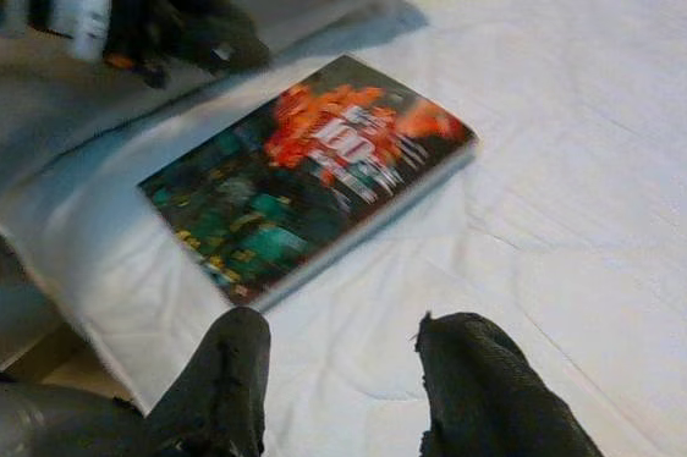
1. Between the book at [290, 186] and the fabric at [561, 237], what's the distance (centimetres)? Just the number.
17.7
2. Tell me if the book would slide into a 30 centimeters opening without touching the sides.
yes
